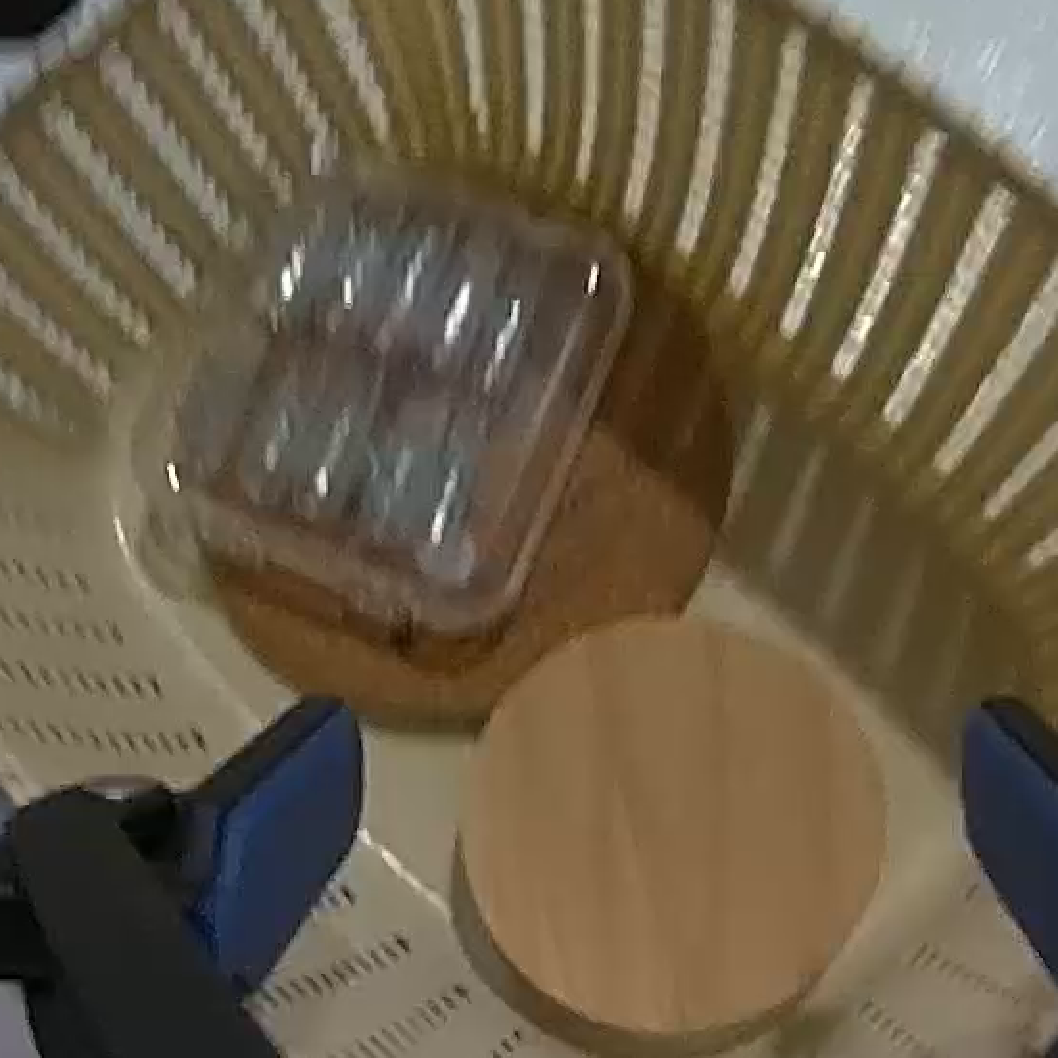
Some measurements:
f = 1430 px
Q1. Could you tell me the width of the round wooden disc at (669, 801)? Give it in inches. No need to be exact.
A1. Close to 3 in.

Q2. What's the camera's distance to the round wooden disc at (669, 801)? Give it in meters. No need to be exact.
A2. That's 0.22 m.

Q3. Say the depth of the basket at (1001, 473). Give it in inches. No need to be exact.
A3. I'd estimate 9 in.

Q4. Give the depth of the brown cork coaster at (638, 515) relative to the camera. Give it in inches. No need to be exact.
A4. Maybe 10 in.

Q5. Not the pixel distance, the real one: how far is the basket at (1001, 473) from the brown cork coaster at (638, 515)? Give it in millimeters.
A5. Around 64 mm.

